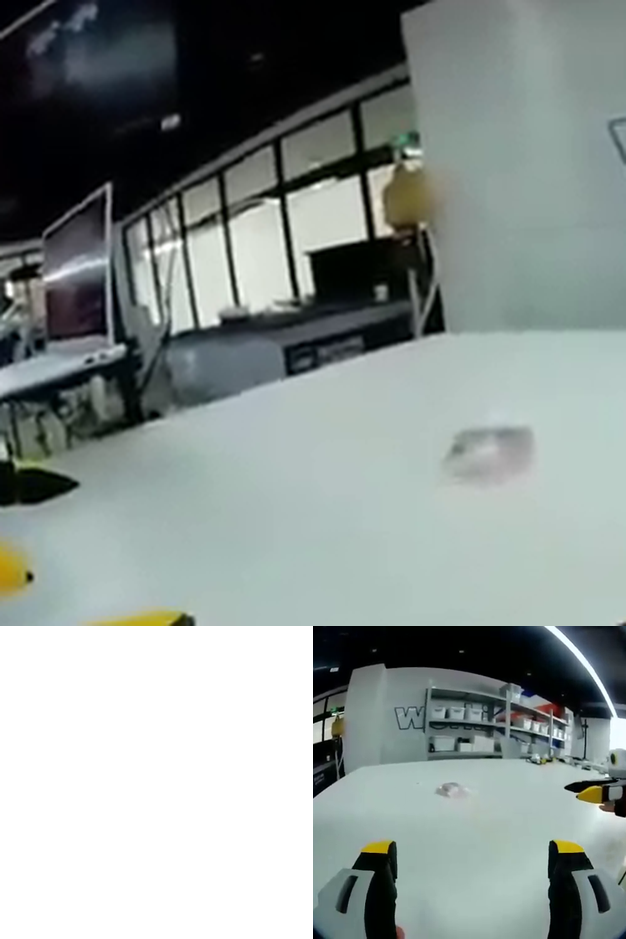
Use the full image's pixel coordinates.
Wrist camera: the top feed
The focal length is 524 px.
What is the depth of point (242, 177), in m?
4.838
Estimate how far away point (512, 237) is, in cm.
271.4
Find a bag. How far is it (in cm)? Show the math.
Location: (490, 453)
Edge pixels: (446, 456), (532, 456)
Apparent span = 532 − 446 = 86 px
Physical span ≈ 7.5 cm
Distance from the camera = focal length × physical span ÷ apparent span = 524 × 7.5 ÷ 86 = 45.7 cm
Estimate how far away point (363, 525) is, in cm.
37.8
